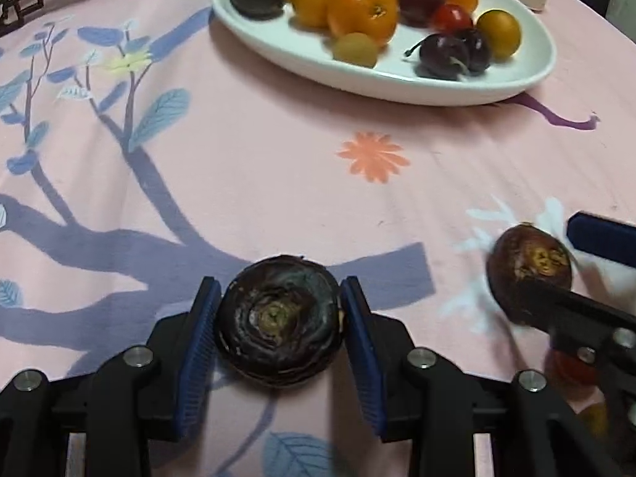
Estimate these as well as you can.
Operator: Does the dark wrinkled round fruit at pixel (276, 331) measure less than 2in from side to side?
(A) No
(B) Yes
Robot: (B) Yes
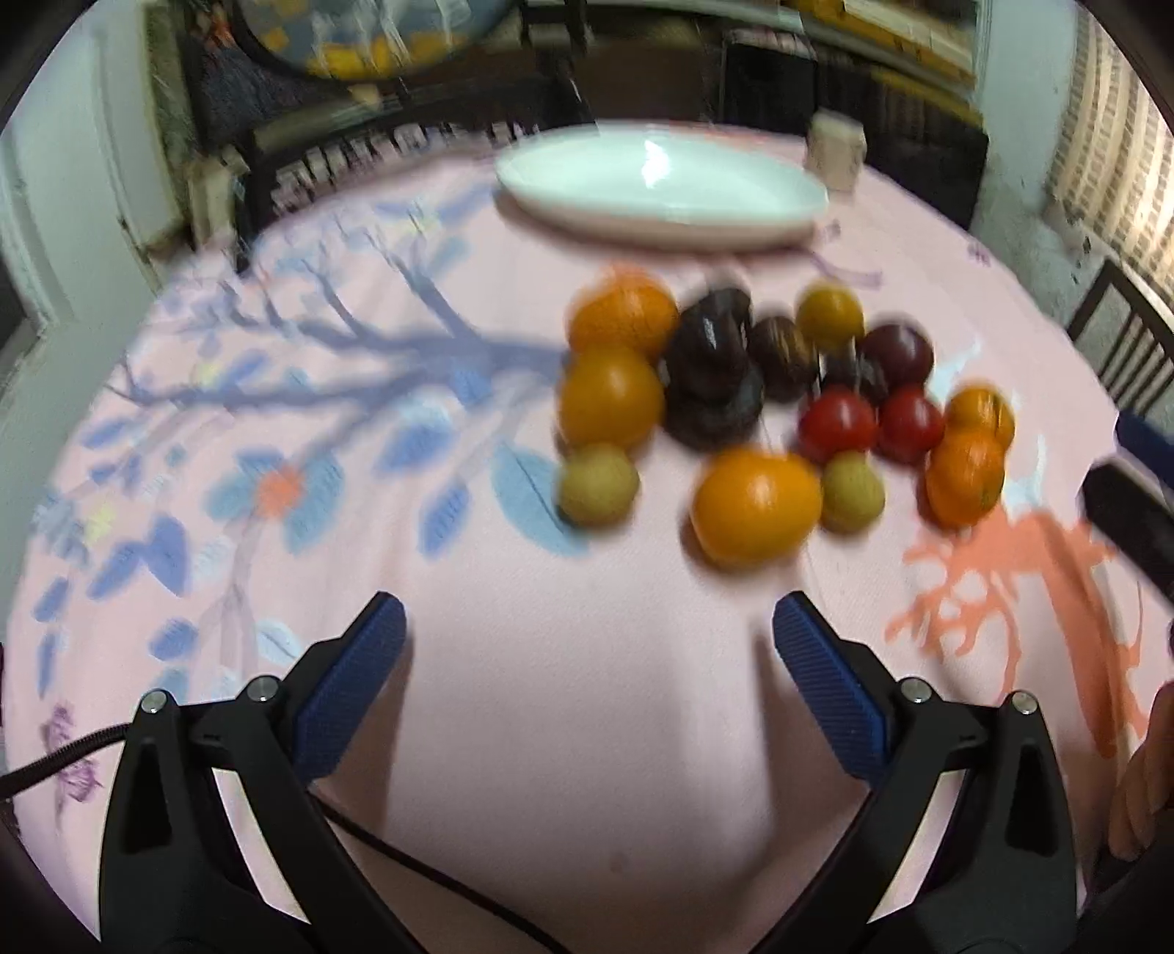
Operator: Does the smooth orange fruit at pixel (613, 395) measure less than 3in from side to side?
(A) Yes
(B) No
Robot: (A) Yes
